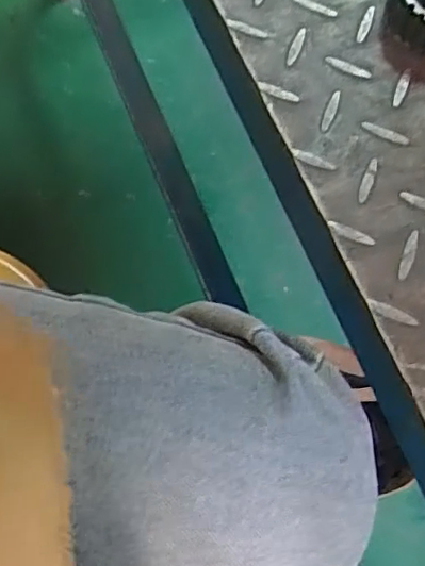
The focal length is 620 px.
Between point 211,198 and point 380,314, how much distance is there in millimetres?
791

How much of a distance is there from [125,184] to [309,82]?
2.431ft

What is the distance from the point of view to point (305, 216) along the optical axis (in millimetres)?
296

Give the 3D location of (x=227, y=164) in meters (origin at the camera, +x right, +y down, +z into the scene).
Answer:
(0.025, -0.197, 1.038)

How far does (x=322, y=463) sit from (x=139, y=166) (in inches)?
33.27

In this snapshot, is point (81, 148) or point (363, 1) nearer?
point (363, 1)

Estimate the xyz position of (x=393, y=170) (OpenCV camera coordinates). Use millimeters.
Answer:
(84, -52, 291)

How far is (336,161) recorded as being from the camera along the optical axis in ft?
0.958

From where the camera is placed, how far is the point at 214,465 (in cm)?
17.7

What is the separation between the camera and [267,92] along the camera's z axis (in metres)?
0.301

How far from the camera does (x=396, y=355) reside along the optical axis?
26.1 centimetres

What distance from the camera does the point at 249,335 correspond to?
0.228 m

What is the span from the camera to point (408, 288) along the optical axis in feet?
0.888

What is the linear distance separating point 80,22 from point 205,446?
106.1cm

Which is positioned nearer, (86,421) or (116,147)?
(86,421)

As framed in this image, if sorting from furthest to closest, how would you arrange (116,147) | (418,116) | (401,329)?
(116,147), (418,116), (401,329)

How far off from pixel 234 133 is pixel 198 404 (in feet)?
2.916

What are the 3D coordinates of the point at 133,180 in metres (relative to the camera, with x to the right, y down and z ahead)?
(-0.127, -0.165, 1.007)

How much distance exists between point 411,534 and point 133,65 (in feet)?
2.386

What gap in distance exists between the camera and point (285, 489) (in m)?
0.182

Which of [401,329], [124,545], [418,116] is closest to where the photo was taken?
[124,545]

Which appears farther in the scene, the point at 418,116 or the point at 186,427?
the point at 418,116

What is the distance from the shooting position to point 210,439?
0.593ft
